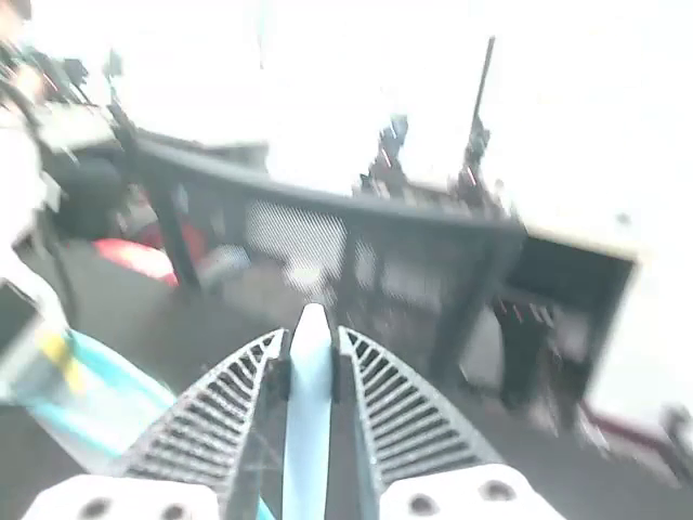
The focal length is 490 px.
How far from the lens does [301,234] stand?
0.61 m

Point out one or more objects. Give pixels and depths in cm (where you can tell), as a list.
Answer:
- pouch [65,402]
- light blue pen [311,369]: 12.4 cm

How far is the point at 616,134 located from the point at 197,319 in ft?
3.11

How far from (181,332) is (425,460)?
553 mm

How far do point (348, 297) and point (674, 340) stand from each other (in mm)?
846

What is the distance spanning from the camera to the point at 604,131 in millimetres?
1073

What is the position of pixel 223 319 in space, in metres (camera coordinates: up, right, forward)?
(-0.081, -0.150, 0.633)

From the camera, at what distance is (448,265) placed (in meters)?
0.54

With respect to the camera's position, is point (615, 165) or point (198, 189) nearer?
point (198, 189)

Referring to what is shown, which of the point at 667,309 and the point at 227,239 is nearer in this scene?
the point at 227,239

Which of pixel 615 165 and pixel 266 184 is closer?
pixel 266 184

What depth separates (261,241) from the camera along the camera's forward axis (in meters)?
0.64

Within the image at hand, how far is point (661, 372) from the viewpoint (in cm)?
110.1

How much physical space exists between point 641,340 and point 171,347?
101.0 centimetres

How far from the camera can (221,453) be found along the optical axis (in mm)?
85

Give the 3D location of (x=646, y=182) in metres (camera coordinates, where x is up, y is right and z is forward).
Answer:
(0.153, 0.634, 1.017)

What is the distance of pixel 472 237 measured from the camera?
0.51m

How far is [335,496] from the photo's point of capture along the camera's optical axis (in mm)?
381
